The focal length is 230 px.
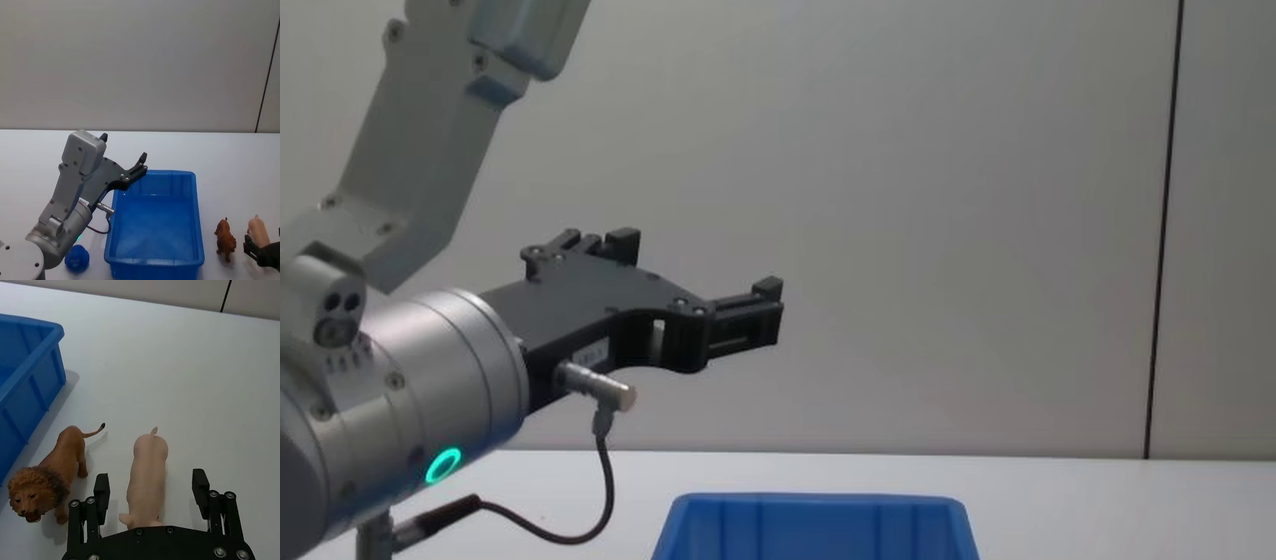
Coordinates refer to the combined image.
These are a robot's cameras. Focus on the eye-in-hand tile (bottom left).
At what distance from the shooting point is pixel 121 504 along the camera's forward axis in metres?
0.205

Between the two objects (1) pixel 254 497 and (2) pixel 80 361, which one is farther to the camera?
(2) pixel 80 361

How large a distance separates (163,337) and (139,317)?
0.075 metres

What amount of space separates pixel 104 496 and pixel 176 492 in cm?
8.6

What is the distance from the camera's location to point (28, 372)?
0.672ft

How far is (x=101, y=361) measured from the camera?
1.092ft

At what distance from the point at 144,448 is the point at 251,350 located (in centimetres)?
27.6

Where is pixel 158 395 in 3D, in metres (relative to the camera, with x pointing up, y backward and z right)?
(0.032, -0.296, 0.024)

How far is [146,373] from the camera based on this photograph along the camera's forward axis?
32.1 cm

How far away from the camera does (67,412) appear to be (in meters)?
0.271

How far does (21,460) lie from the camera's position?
0.751 feet

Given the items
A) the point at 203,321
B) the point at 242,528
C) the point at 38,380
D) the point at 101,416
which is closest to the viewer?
the point at 242,528

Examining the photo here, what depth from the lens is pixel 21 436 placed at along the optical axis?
22.6cm

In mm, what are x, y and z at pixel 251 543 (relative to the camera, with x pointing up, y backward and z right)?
(-101, -184, 91)

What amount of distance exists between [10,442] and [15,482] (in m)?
0.088

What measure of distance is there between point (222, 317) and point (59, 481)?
40.0 centimetres

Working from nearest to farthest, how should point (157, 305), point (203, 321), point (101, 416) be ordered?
point (101, 416) → point (203, 321) → point (157, 305)

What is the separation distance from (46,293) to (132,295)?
0.173m

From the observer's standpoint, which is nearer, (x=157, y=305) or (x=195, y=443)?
(x=195, y=443)

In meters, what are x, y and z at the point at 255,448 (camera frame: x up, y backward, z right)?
(-0.031, -0.246, 0.125)

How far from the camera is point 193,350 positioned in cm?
35.5

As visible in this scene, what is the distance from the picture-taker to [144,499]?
0.159 m

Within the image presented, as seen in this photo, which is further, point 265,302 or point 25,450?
point 265,302
